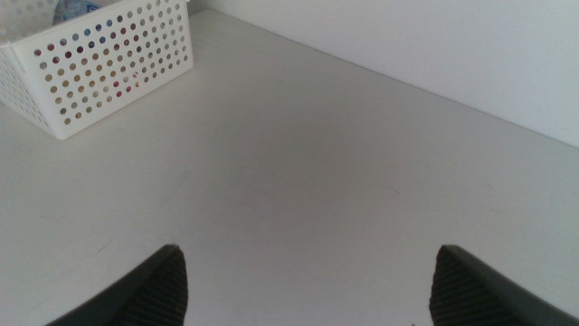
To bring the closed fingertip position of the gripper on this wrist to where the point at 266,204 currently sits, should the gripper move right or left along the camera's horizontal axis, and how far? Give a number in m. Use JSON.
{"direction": "left", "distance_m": 0.032}

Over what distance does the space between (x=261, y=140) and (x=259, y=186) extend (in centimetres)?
8.3

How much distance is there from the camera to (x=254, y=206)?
45.1 centimetres

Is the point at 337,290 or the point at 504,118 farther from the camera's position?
the point at 504,118

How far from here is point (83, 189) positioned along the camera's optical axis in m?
0.471

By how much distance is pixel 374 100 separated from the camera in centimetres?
59.6

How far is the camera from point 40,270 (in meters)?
0.395

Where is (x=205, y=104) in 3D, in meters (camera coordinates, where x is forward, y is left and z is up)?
(0.595, 0.122, 0.084)

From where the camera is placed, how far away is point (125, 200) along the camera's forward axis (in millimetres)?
459

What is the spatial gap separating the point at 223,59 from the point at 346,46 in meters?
0.204

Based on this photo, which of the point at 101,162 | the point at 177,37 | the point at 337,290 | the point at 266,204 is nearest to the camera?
the point at 337,290

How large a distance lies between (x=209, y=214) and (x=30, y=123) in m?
0.312

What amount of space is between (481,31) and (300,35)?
305 mm

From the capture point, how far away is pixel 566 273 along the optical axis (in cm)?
38.5

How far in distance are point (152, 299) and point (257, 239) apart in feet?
1.083

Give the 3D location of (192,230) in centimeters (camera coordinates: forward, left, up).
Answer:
(42.8, 10.2, -7.1)

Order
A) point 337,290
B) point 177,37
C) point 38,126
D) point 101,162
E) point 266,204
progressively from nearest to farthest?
point 337,290
point 266,204
point 101,162
point 38,126
point 177,37

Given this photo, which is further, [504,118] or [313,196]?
[504,118]

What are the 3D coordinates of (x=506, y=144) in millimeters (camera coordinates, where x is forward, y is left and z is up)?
(522, -274, 23)

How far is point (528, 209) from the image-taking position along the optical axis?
443 mm

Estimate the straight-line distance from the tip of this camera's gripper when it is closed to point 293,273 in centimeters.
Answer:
28.1

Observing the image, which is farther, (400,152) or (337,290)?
(400,152)

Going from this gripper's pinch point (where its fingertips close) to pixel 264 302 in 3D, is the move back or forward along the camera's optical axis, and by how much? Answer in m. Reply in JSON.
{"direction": "forward", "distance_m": 0.250}

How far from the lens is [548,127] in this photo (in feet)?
1.741

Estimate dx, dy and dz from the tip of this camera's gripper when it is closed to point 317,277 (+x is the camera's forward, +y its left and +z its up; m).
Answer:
(0.267, -0.019, -0.076)

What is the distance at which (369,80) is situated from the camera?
25.05 inches

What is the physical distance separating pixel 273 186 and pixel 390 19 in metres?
0.305
